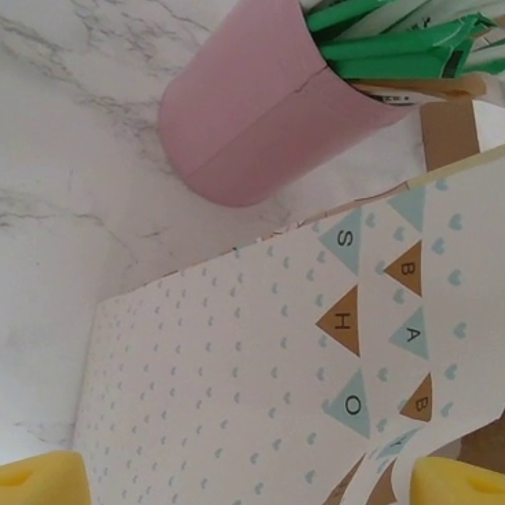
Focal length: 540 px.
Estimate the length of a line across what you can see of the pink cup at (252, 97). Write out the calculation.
Physical span ≈ 9.7 cm
Opposite edges: (202, 47), (318, 164)
Apparent span = √((318 - 202)² + (164 - 47)²) = 165 px
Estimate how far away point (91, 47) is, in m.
0.346
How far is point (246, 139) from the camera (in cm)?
30.2
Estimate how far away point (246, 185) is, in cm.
34.8
